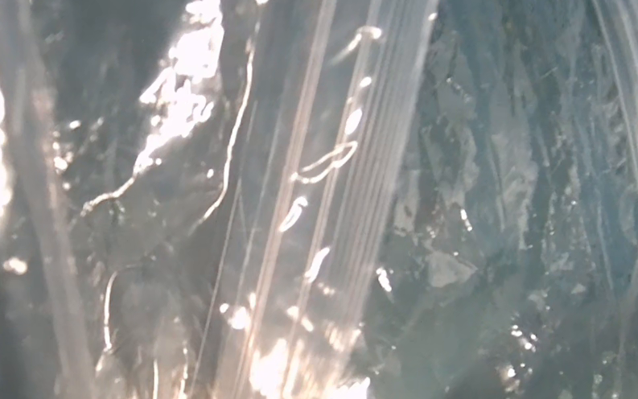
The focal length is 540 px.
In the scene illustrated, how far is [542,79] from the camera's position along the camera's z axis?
0.145 metres

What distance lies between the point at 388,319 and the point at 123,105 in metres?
0.077

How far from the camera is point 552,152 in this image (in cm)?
15.0

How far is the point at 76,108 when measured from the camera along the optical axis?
8.0 centimetres

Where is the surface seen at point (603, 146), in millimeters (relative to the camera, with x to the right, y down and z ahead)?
(71, -12, 159)

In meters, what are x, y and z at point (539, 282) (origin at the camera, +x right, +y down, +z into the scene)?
(0.055, 0.021, 0.156)

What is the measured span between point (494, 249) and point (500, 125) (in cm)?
2.8

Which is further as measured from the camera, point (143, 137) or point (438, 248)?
point (438, 248)

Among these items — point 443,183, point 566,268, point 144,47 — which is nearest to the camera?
point 144,47

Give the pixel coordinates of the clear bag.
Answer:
(275,109)

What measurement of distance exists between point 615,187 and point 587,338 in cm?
4.0

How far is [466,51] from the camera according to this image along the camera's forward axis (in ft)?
0.430

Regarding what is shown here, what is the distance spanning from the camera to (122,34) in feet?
0.266

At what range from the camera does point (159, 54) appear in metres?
0.084

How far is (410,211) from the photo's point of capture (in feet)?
0.414

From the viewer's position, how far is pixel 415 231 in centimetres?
12.8

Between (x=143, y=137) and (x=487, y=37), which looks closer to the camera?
(x=143, y=137)

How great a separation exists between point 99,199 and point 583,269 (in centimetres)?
13.3
